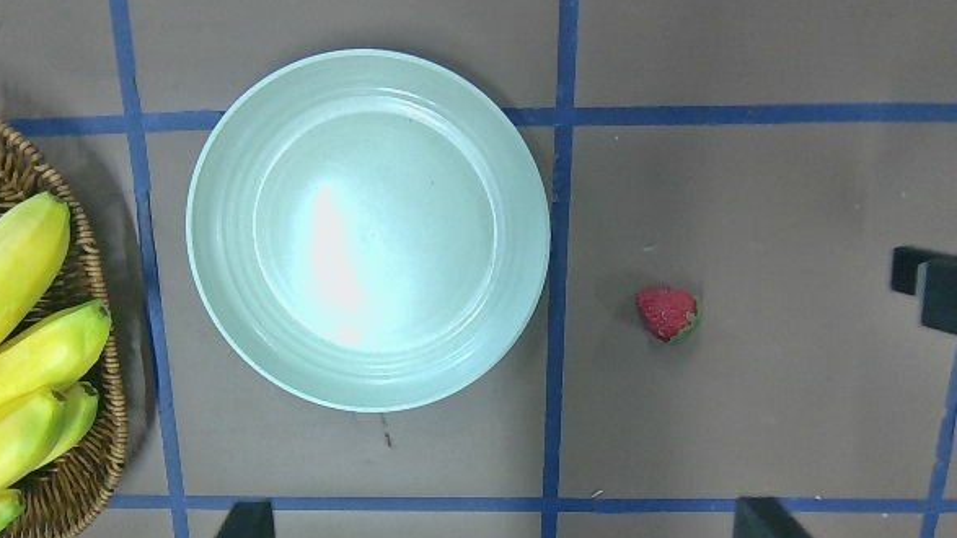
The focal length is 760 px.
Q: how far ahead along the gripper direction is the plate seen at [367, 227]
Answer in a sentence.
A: Moving straight along its axis, the tool tip reaches the level of the plate seen at [367, 227] after 285 mm.
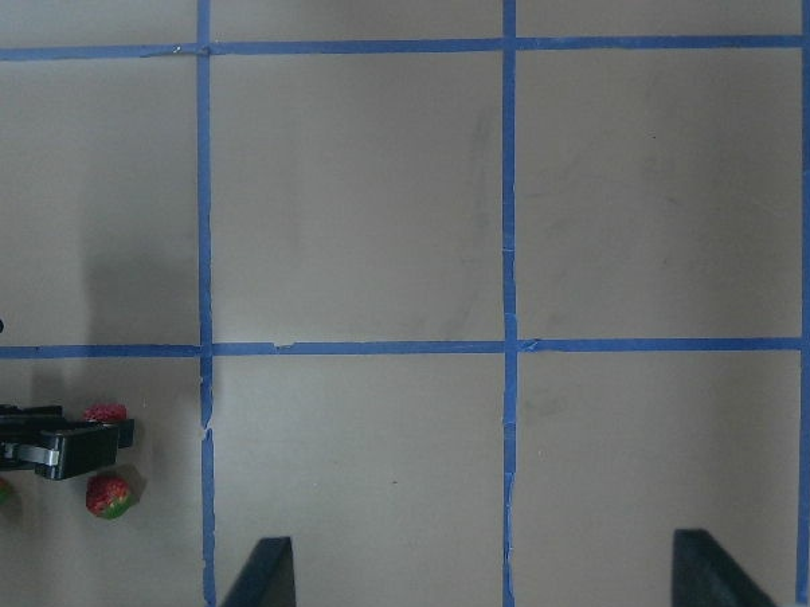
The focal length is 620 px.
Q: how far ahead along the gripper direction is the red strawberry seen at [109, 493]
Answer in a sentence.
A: Moving straight along its axis, the tool tip reaches the level of the red strawberry seen at [109, 493] after 308 mm.
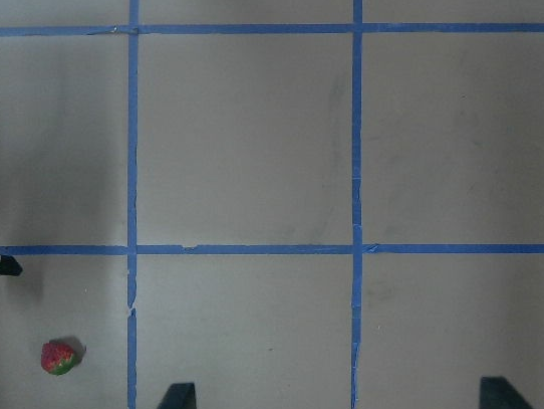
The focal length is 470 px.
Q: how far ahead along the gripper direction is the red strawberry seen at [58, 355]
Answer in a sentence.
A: Moving straight along its axis, the tool tip reaches the level of the red strawberry seen at [58, 355] after 313 mm.
